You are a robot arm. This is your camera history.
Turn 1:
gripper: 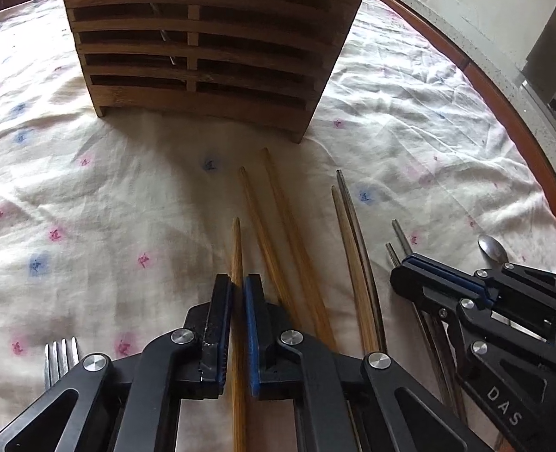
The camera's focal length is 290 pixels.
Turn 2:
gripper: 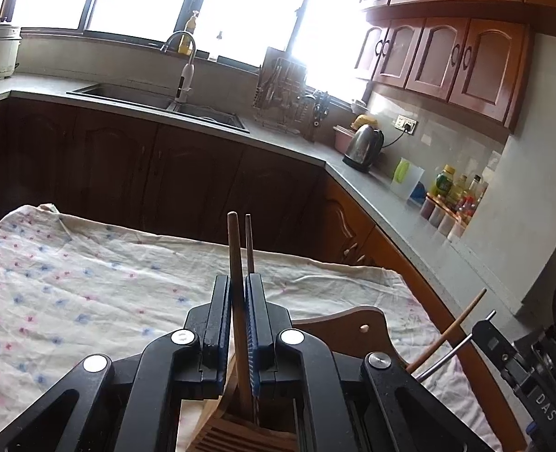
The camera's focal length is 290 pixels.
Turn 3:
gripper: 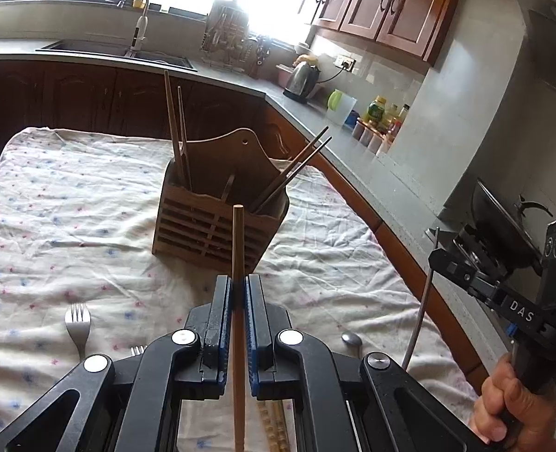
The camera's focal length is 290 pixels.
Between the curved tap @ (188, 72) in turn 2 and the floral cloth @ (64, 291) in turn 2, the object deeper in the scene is the curved tap.
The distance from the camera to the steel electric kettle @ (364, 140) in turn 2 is 129.5cm.
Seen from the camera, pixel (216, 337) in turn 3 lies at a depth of 7.8cm.
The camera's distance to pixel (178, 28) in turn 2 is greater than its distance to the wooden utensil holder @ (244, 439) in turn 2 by 118.1cm.
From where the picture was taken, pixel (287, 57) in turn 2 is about 131.9cm away.
